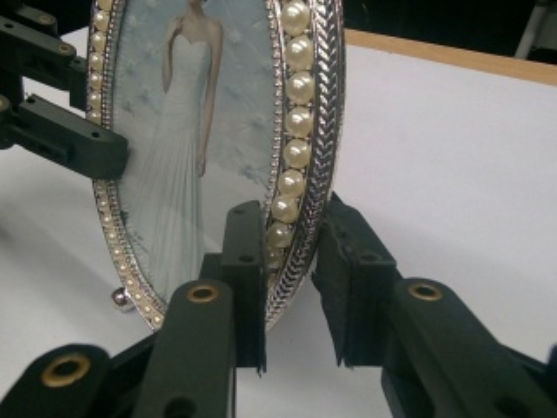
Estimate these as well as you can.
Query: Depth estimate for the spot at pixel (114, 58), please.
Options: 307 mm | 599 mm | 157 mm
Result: 157 mm
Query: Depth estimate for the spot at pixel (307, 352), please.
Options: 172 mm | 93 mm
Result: 172 mm
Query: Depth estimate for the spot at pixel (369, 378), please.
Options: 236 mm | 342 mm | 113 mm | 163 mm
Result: 163 mm
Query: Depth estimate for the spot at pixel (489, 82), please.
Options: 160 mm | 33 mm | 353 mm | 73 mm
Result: 353 mm
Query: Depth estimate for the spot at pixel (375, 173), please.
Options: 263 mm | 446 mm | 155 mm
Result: 263 mm
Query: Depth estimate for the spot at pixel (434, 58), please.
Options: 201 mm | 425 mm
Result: 425 mm
